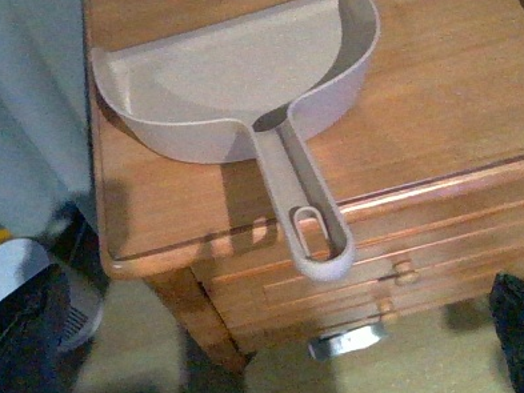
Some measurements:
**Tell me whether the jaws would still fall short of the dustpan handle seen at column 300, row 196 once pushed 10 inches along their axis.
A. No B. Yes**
A

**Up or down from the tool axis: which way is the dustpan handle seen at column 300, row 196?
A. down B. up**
A

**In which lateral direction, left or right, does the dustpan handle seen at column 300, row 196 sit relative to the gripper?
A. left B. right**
B

